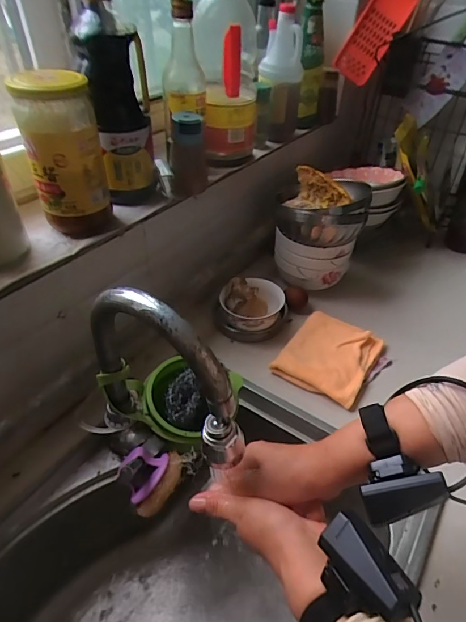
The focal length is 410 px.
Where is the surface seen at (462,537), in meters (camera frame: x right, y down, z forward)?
(0.271, 0.267, 0.470)

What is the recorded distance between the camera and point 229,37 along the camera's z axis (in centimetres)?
64.0

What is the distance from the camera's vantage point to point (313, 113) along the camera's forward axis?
94.1cm

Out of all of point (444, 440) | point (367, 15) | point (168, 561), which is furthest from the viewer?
point (367, 15)

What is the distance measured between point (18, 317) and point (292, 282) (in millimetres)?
480

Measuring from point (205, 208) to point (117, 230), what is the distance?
181 millimetres

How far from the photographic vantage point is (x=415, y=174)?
2.873 ft

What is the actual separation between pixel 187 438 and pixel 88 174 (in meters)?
0.337

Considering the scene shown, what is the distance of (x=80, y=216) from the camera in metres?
0.532

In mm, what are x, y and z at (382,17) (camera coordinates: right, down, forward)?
(332, -650, 910)

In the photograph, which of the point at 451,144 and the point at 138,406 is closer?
the point at 138,406

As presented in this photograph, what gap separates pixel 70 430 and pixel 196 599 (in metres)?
0.298

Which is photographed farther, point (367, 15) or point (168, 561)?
point (367, 15)

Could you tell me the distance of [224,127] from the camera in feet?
2.305

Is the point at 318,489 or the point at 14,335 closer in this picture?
the point at 318,489

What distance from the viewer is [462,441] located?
0.335 m

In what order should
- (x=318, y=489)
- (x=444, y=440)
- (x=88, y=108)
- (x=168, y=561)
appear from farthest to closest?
1. (x=168, y=561)
2. (x=88, y=108)
3. (x=318, y=489)
4. (x=444, y=440)

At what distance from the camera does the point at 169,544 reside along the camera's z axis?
645 mm

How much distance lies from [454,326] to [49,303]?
975 mm

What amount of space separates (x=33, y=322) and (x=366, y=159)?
35.92 inches

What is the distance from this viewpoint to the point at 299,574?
0.311 m

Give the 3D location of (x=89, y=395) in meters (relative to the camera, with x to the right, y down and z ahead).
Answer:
(-0.201, 0.119, 0.596)

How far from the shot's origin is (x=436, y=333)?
3.517 feet
